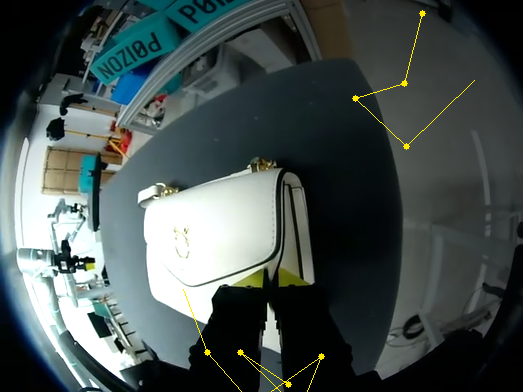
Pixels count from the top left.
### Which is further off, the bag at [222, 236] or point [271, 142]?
point [271, 142]

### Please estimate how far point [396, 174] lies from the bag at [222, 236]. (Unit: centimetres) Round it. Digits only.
15

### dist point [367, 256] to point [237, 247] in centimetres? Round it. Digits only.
10

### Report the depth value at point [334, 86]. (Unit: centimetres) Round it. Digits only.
14

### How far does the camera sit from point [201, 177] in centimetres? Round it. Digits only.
20

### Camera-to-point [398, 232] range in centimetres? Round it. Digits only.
11

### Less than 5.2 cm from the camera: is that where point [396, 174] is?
no

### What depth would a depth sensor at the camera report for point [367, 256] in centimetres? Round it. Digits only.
12

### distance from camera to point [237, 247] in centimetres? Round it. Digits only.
12

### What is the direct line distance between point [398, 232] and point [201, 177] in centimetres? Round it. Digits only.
22

